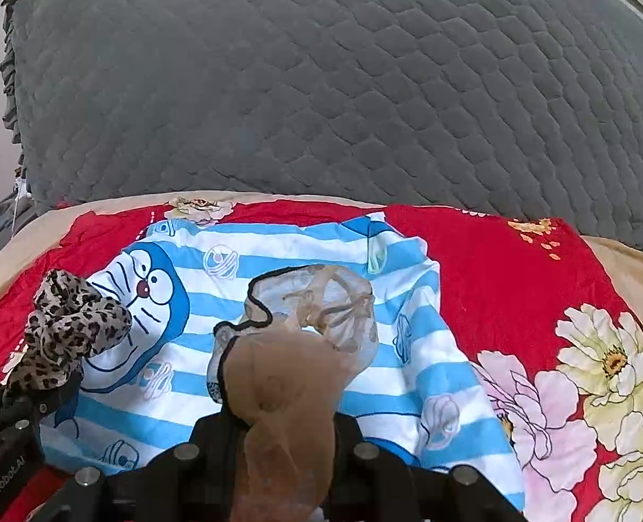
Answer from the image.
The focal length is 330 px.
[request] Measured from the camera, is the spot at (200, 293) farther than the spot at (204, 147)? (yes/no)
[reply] no
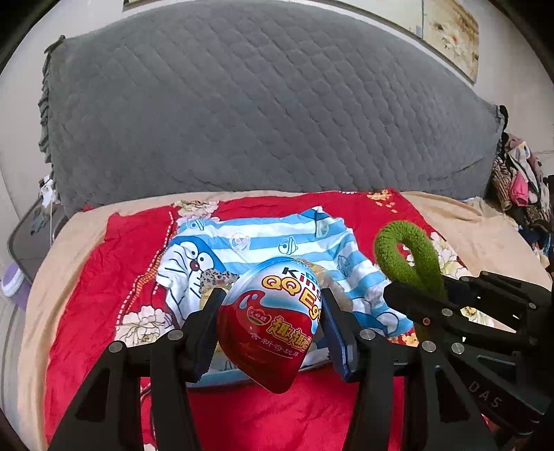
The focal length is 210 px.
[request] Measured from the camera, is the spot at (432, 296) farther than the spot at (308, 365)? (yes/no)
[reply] no
